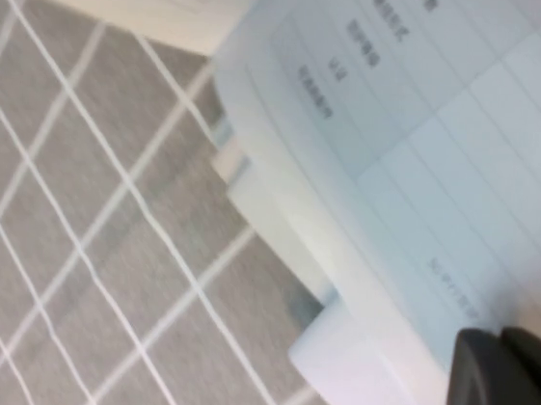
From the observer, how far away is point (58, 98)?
0.743ft

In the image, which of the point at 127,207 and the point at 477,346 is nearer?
the point at 477,346

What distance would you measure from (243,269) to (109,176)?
6.7 centimetres

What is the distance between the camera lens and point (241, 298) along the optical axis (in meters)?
0.180

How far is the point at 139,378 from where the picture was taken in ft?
0.699

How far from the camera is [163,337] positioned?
203 millimetres

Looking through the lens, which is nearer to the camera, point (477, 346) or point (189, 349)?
point (477, 346)

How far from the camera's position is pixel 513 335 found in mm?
114

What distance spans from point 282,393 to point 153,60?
114mm

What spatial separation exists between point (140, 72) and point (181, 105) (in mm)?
22

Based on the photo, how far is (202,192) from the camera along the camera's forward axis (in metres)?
0.186

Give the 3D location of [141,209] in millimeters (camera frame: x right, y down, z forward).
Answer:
(-45, 3, 204)

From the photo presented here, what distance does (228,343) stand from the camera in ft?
0.608

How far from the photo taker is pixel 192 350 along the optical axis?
0.640ft

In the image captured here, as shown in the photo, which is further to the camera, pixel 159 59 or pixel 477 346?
pixel 159 59

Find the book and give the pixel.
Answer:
[419,103]

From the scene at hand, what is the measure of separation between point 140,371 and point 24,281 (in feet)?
0.253

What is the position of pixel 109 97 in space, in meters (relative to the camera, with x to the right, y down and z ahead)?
(-0.057, -0.037, 0.208)
